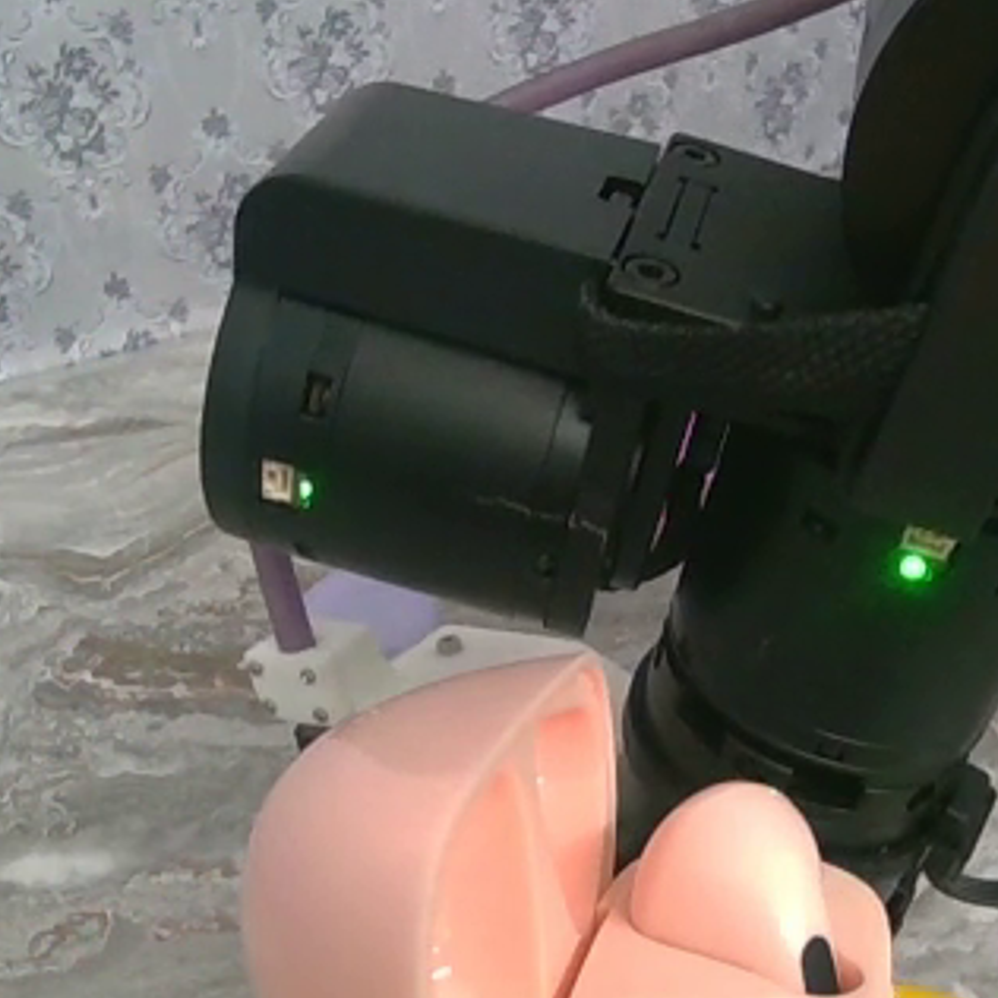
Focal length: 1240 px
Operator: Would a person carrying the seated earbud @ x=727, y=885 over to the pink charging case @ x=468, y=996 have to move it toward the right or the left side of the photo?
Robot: Left.
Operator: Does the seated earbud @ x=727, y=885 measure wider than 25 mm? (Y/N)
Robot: N.
